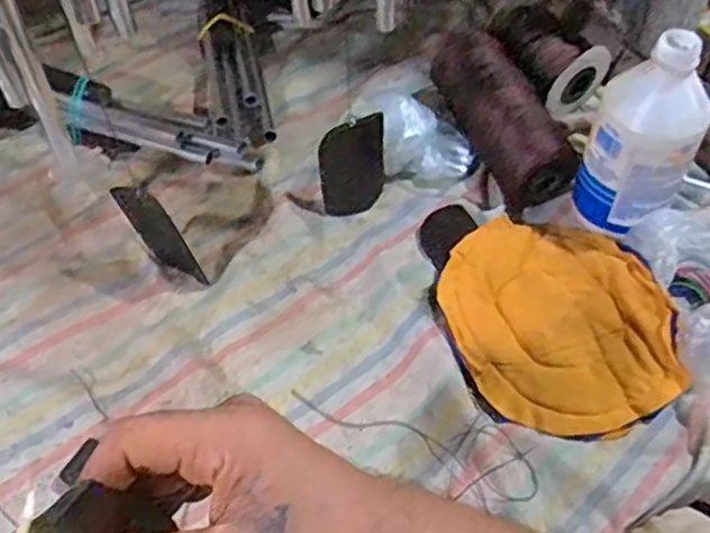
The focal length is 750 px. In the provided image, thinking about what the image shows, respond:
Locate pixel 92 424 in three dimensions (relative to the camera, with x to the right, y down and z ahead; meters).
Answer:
(-0.169, 0.102, 0.485)

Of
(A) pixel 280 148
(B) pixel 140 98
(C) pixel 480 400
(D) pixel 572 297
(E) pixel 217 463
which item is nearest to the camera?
(E) pixel 217 463

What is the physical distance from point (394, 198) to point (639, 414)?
0.799ft

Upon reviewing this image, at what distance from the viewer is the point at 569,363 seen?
505 mm

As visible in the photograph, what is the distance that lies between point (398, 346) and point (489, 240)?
4.38 inches

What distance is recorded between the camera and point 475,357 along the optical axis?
0.498m

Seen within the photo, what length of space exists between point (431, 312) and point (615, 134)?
0.556 feet

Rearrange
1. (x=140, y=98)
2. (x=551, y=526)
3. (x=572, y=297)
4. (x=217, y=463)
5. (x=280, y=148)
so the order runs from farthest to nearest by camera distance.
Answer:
(x=140, y=98) → (x=280, y=148) → (x=572, y=297) → (x=551, y=526) → (x=217, y=463)

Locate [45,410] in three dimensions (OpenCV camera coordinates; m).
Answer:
(-0.203, 0.095, 0.493)

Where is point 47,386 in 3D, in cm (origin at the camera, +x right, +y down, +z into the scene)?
(-20.6, 8.0, 50.4)

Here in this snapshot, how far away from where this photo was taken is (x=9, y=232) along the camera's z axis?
60.4 centimetres

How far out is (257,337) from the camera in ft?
1.721

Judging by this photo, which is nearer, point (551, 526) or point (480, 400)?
point (551, 526)

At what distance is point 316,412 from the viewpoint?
1.634ft

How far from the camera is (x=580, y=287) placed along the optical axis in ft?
1.786

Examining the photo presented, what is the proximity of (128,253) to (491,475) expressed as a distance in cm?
31.5

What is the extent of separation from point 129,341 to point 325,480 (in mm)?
276

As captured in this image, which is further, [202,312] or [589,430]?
[202,312]

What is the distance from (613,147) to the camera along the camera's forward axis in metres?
0.505

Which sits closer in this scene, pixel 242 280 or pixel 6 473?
pixel 6 473

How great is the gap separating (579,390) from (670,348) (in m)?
0.066

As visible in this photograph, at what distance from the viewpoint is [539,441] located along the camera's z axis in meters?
0.474

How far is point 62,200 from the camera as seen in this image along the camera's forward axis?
0.615 meters
